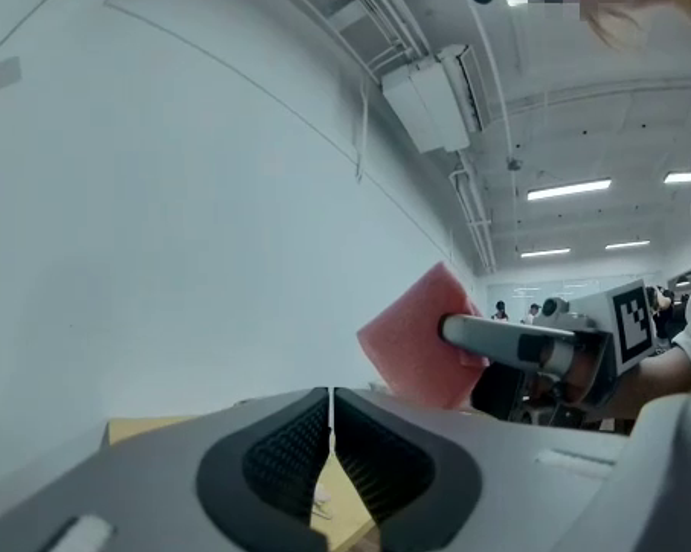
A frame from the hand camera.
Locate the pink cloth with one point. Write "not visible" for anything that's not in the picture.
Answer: (417, 336)
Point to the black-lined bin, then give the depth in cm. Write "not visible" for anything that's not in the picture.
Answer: not visible
